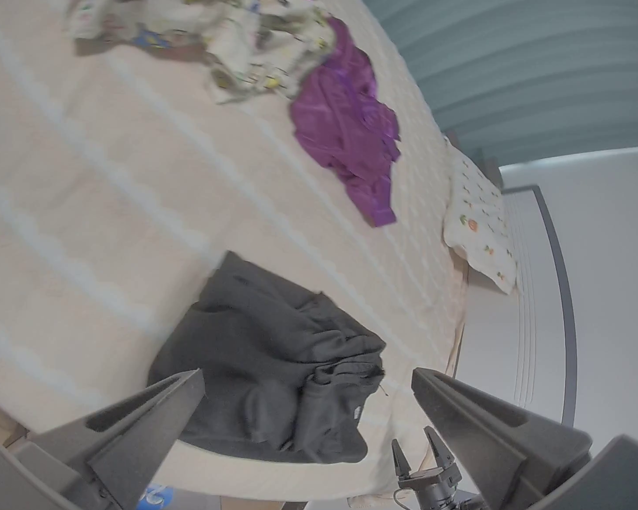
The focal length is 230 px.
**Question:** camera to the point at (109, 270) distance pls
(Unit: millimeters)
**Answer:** 126 millimeters

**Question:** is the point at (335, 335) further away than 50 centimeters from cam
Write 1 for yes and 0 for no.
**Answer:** 0

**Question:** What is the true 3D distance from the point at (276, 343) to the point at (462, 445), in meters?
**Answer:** 0.159 meters

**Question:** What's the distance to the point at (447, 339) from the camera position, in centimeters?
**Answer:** 69.3 centimeters

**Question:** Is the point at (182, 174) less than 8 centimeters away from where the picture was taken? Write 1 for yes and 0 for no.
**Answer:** 0

